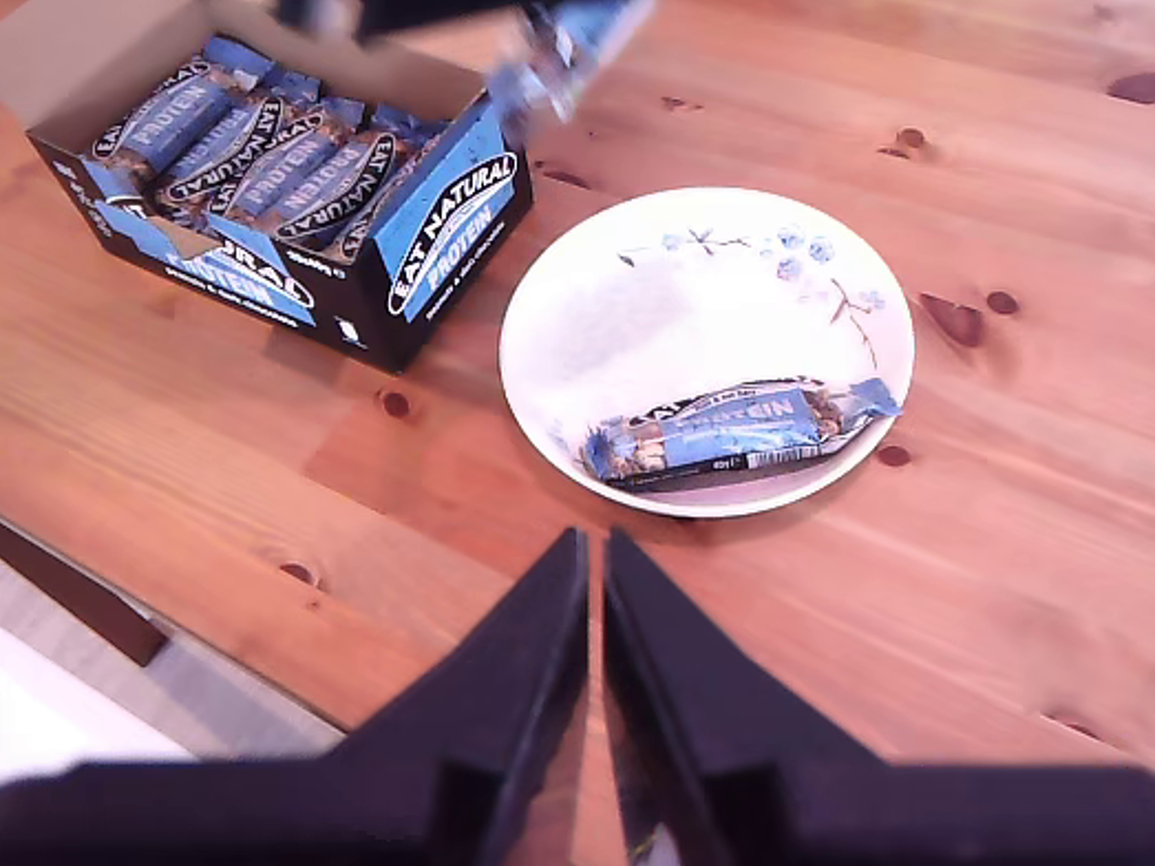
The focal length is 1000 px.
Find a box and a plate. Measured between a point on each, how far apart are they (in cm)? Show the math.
Box: at (73, 58), depth ≈ 56.4 cm
Plate: at (683, 294), depth ≈ 52.5 cm
Gap in the image plane ≈ 36.5 cm
Depth gap = 56.4 − 52.5 = 3.9 cm
Distance = √(gap in the image plane² + depth gap²) = √(36.5² + 3.9²) = 36.7 cm
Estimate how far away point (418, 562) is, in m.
0.460
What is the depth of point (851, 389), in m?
0.464
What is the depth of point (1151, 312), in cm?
49.5
